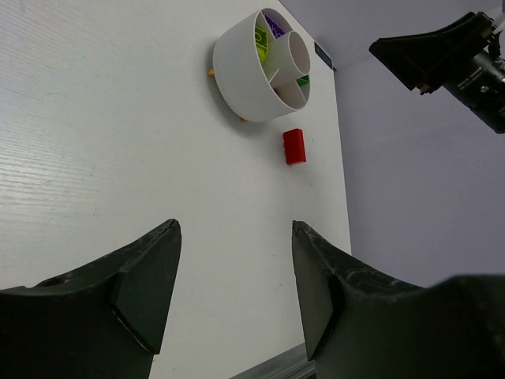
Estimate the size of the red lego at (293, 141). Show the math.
Physical size ≈ 6.6 cm
Edges: (292, 129), (296, 163)
Size in pixels = √((296 − 292)² + (163 − 129)²) = 34 px
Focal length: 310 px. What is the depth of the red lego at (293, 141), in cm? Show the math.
Depth = focal length × physical size / size in pixels = 310 × 6.6 / 34 = 60.2 cm
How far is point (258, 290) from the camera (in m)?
0.472
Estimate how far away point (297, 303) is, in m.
0.553
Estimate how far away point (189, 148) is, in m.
0.407
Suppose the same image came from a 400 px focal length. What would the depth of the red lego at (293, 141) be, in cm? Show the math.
Depth = focal length × physical size / size in pixels = 400 × 6.6 / 34 = 77.6 cm
